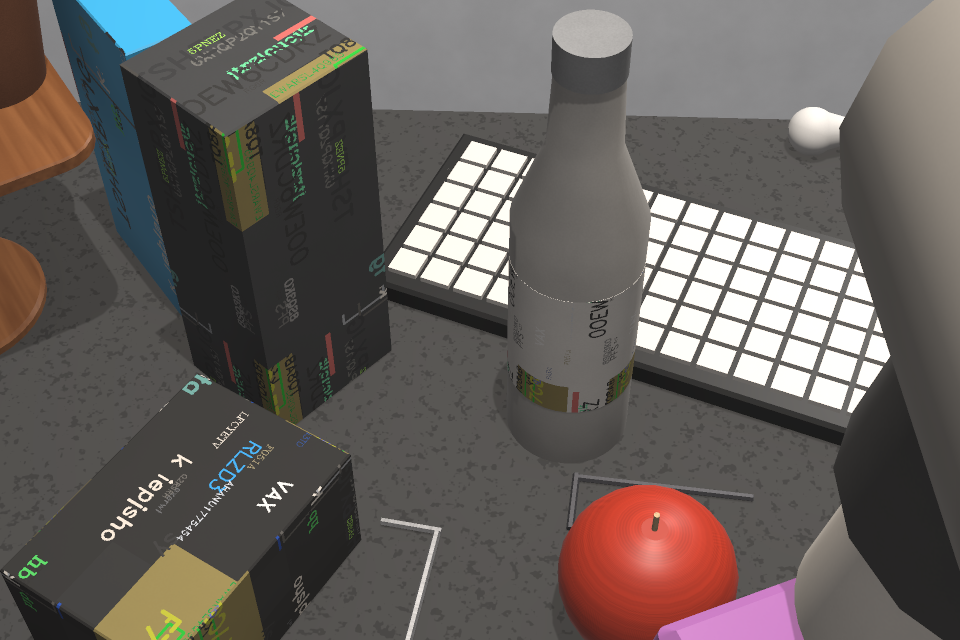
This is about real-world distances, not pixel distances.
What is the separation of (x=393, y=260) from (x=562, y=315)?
17.1cm

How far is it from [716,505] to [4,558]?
33.1cm

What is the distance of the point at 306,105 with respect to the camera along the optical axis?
0.559 m

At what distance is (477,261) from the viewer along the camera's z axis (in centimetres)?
73.3

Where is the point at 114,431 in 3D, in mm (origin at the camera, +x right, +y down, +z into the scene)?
(-181, 55, 679)

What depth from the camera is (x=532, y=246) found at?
1.861ft

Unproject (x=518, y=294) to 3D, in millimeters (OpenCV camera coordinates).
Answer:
(17, -11, 597)

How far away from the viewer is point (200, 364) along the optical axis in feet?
2.292

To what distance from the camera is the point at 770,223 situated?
75.5cm

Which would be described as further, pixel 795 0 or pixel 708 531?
pixel 795 0

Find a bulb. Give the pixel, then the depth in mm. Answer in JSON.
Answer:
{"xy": [814, 130], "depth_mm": 793}

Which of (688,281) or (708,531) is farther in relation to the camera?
(688,281)

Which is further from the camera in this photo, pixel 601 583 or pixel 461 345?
pixel 461 345

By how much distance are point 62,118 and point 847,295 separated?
1.321 feet

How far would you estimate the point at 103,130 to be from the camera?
688mm

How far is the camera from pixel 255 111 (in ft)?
1.778

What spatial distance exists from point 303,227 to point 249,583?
0.155 meters

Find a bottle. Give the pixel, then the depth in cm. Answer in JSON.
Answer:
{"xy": [577, 254], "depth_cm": 56.0}

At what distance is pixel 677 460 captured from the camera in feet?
2.184
